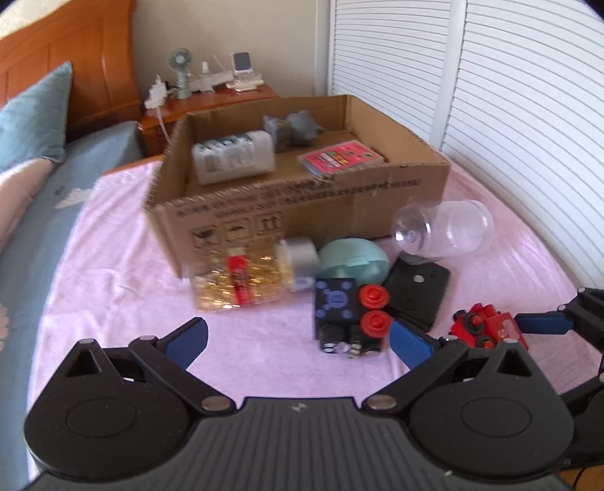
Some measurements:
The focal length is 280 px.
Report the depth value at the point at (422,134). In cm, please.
The depth is 69.9 centimeters.
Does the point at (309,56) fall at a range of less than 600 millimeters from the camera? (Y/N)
N
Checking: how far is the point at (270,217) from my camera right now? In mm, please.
Maybe 202 millimeters.
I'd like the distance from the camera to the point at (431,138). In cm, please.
Estimated at 62.5 centimeters.
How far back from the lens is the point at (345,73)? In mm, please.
Depth: 1003 millimeters.
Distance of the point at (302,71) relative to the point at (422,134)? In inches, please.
About 29.3 inches, straight-line.
